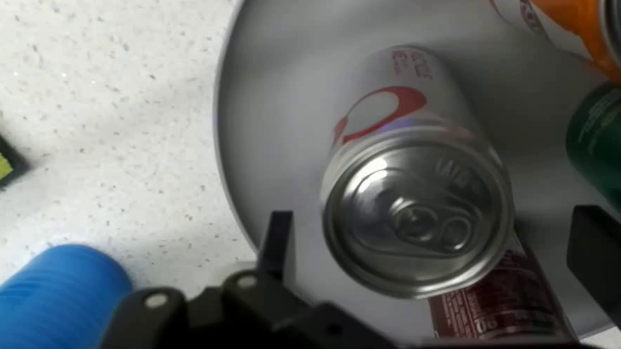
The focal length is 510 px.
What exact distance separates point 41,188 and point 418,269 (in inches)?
8.49

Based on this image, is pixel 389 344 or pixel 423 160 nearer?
pixel 389 344

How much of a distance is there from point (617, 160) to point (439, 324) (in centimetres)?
9.8

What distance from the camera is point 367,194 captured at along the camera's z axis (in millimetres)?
143

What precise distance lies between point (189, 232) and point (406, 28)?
0.156 m

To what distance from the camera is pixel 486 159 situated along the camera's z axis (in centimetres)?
13.7

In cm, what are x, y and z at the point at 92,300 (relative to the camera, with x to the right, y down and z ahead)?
(-10.8, 6.3, 26.1)

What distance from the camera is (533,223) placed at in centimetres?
26.8

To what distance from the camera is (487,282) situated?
21.6 cm

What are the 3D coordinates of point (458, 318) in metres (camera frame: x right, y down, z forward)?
(0.062, 0.061, 0.214)

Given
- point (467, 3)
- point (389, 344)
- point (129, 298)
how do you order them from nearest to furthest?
1. point (389, 344)
2. point (129, 298)
3. point (467, 3)

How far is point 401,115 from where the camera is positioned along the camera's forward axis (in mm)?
145

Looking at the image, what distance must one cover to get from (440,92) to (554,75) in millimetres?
99

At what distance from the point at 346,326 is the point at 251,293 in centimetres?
2.8

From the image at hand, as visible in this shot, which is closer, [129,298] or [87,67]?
[129,298]

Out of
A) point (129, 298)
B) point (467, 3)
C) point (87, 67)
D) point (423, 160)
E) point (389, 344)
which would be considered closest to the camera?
point (389, 344)

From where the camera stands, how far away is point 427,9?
22.3 cm

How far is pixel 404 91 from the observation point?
0.163 meters

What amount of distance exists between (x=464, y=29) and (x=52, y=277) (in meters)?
0.231

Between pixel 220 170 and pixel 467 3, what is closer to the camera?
pixel 467 3

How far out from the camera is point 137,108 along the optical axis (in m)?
0.253

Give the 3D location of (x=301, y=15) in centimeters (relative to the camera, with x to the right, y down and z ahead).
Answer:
(-0.4, -7.0, 22.7)

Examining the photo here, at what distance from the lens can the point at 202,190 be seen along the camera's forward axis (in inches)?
10.70
